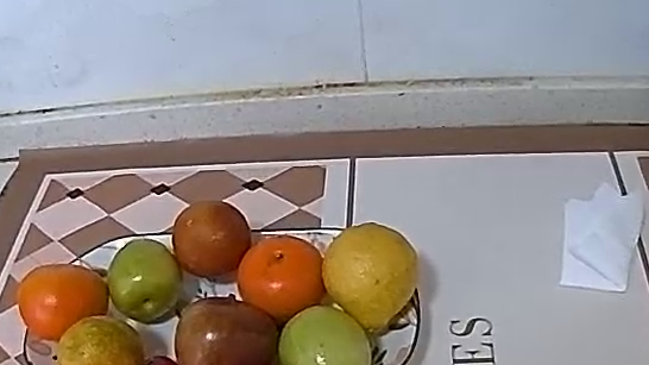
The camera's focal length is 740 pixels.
Suppose the yellow lemon and the tissue swapped positions. From the camera's view, which side of the yellow lemon would the tissue sit on, right or left?

left

To bring the red-green apple toward the tissue, should the gripper drag it rightward in the image?

yes

Should a planner that only sees the left half of the picture be able to grasp the red-green apple?

yes

